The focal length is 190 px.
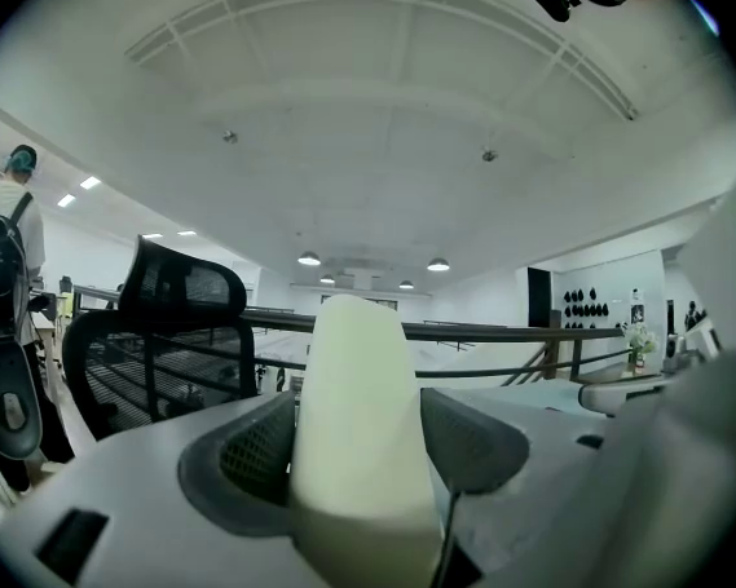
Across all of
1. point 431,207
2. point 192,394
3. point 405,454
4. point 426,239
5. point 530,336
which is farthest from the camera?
point 426,239

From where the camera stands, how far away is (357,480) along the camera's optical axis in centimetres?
5.9

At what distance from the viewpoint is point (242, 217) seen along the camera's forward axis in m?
2.845

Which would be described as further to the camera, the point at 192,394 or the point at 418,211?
the point at 418,211

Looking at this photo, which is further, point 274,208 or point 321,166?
point 274,208

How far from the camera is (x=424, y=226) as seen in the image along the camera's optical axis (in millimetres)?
3930

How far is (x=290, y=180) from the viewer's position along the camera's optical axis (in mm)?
2863

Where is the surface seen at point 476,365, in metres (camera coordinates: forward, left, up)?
(2.301, -1.425, -0.917)

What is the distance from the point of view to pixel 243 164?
2340 mm

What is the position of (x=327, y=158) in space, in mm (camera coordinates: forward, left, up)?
(2587, 581, 2071)

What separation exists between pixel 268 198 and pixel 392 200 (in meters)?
2.292

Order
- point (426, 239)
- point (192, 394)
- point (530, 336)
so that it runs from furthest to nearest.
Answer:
point (426, 239) > point (530, 336) > point (192, 394)

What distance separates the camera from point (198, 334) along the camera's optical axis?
0.355 metres

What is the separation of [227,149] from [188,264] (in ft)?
9.541

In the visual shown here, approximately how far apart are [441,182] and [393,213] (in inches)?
46.80

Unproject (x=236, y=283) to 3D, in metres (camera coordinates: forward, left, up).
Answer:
(0.468, 0.361, 0.030)

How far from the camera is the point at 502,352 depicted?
7.500ft

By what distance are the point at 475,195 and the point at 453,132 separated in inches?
44.71

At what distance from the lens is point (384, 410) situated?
3.25 inches

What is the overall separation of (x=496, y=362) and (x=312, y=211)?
403.9 centimetres

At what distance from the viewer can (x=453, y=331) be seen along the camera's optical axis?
856 mm

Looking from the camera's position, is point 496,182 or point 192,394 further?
point 496,182

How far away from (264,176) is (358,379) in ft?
11.895
